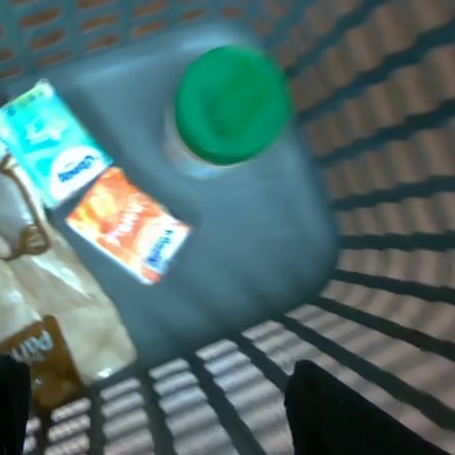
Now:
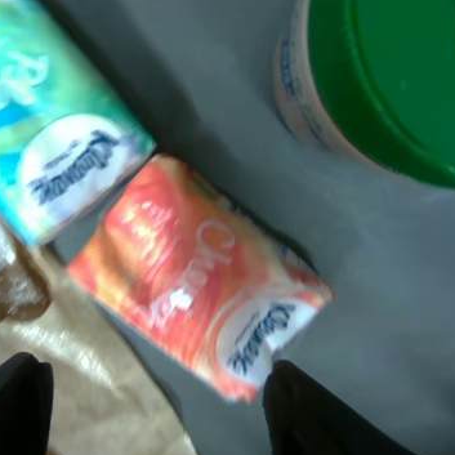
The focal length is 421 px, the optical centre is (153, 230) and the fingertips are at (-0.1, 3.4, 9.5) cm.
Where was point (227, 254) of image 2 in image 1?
[145, 207]
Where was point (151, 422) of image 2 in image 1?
[105, 312]
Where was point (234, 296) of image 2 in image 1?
[149, 225]
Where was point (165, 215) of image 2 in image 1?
[116, 191]
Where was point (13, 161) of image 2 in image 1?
[49, 163]
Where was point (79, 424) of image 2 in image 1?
[68, 307]
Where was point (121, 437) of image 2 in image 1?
[90, 317]
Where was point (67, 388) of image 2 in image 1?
[60, 290]
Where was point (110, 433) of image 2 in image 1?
[84, 314]
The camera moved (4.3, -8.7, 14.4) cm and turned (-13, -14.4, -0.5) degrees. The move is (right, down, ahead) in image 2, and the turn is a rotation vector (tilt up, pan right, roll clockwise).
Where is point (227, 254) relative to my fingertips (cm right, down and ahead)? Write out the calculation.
Same point in image 1: (145, 207)
Lens distortion: small
With the camera's turn undone = (145, 207) rotated by (13, 14.4, 0.5) degrees = (256, 106)
Shift in y = 106 - 254 = -148 px
Pixels from centre = 106 - 230 = -124 px
Depth = (focal length * move down - pixels from centre * move ahead) / shift = (421 * (-8.7) - (-124) * 14.4) / (-148) = (-3662.7 - (-1785.6)) / (-148) = -1877.1 / (-148) = 12.7 cm
Right of the camera = (x - centre x) * depth / focal length = (227 - 153) * 12.7 / 421 = 2.2 cm
Down from the camera = (y - centre y) * depth / focal length = (254 - 230) * 12.7 / 421 = 0.7 cm
From the fingertips = (right, down, depth) - fingertips = (2.2, 0.7, 12.7) - (-0.1, 3.4, 9.5) = (2.3, -2.7, 3.2) cm
If I closed now, would that point be between the fingertips? no
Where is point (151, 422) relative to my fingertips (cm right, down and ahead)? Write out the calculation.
Same point in image 1: (105, 312)
Lens distortion: small
With the camera's turn undone = (105, 312) rotated by (13, 14.4, 0.5) degrees = (211, 215)
Shift in y = 215 - 422 = -207 px
Pixels from centre = 215 - 230 = -15 px
Depth = (focal length * move down - pixels from centre * move ahead) / shift = (421 * (-8.7) - (-15) * 14.4) / (-207) = (-3662.7 - (-216)) / (-207) = -3446.7 / (-207) = 16.7 cm
Right of the camera = (x - centre x) * depth / focal length = (151 - 153) * 16.7 / 421 = -0.1 cm
Down from the camera = (y - centre y) * depth / focal length = (422 - 230) * 16.7 / 421 = 7.6 cm
From the fingertips = (right, down, depth) - fingertips = (-0.1, 7.6, 16.7) - (-0.1, 3.4, 9.5) = (0.0, 4.2, 7.2) cm
If I closed now, would that point be between the fingertips? no
